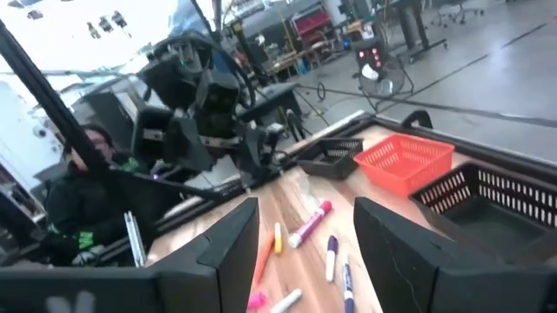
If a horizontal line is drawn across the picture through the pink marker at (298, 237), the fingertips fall above it.
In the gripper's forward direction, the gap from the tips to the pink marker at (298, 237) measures 33 cm.
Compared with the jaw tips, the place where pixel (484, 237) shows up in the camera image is lower.
